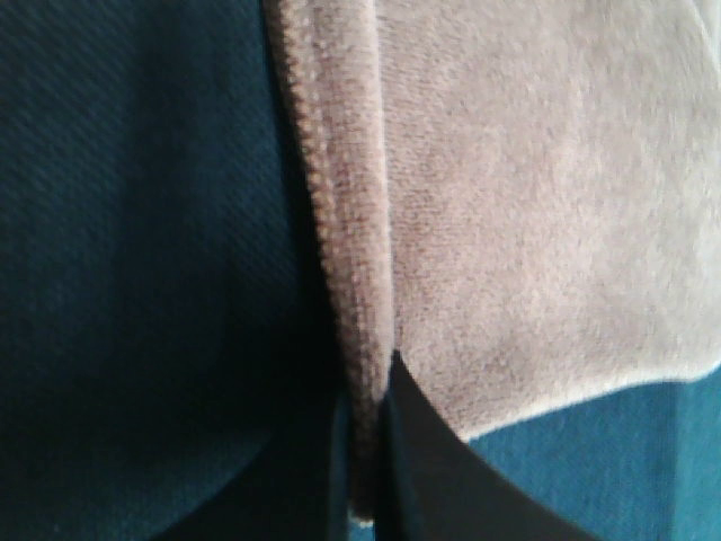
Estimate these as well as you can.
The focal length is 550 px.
Roughly how far is the point at <160, 372> from the towel located at <541, 225> in the actual scene?
A: 5.8 cm B: 16.5 cm C: 9.7 cm
C
How far off is the point at <126, 83> from the point at <606, 174>?
A: 114.9 cm B: 12.6 cm C: 55.0 cm D: 26.3 cm
B
how much deeper in the frame is the towel located at <541, 225> than the point at <160, 372>
A: 4.8 cm B: 1.5 cm C: 2.6 cm D: 8.7 cm
A
I'd like to know which is nearer the camera: the point at <309, 28> or the point at <254, 486>.
A: the point at <254, 486> B: the point at <309, 28>
A
Which has the lower depth value, the point at <436, 80> or the point at <126, 83>?
A: the point at <436, 80> B: the point at <126, 83>
B
How far does the point at <606, 174> lie from the point of view of this shot?
A: 7.1 cm B: 3.3 cm C: 15.7 cm
C
